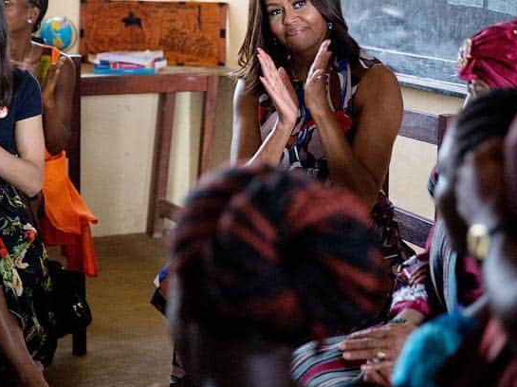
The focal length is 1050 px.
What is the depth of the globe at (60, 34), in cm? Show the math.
Endpoints: (38, 34), (77, 34)
Physical size ≈ 18.7 cm
Size in pixels = 77 − 38 = 39 px
Distance = focal length × physical size / size in pixels = 1050 × 18.7 / 39 = 503.5 cm
